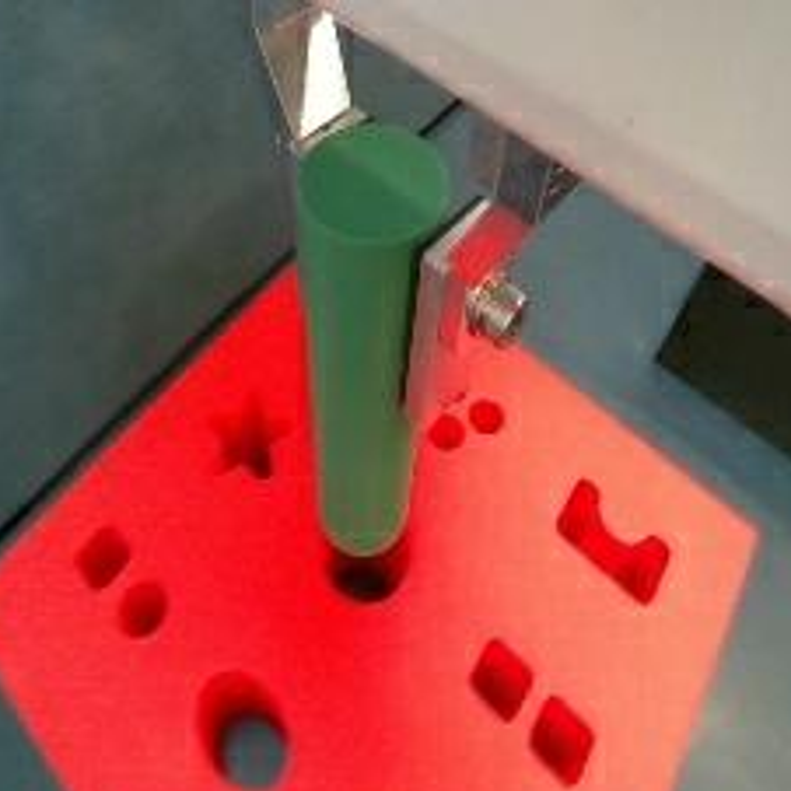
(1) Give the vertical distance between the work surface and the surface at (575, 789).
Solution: about 5.0 centimeters
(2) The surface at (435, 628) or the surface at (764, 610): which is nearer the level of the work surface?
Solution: the surface at (764, 610)
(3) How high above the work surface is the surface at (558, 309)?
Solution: about 0.0 centimeters
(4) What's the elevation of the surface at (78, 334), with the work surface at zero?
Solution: about 3.4 centimeters
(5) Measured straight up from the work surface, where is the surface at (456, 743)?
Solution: about 4.9 centimeters
